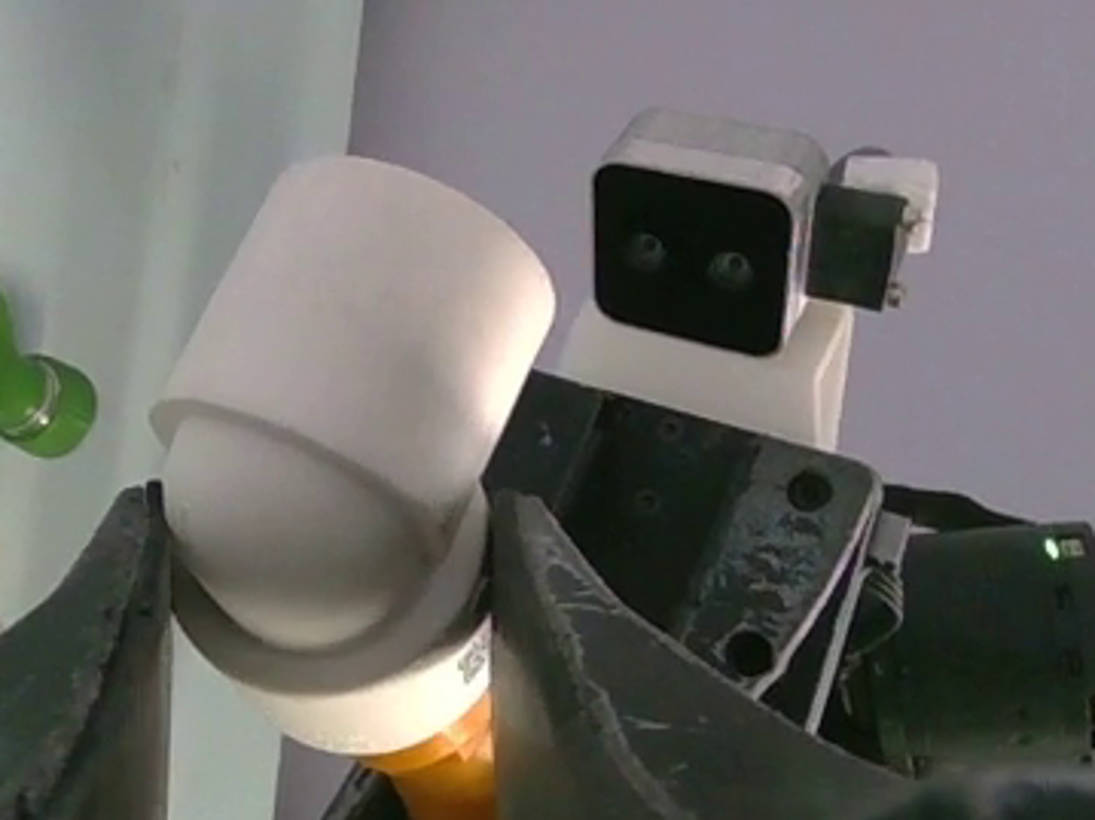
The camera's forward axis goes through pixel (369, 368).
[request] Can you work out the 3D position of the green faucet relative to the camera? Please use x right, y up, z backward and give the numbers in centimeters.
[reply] (-13.2, -1.1, -48.7)
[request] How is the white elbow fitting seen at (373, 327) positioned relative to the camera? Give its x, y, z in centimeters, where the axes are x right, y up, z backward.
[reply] (0.1, 0.4, -13.6)
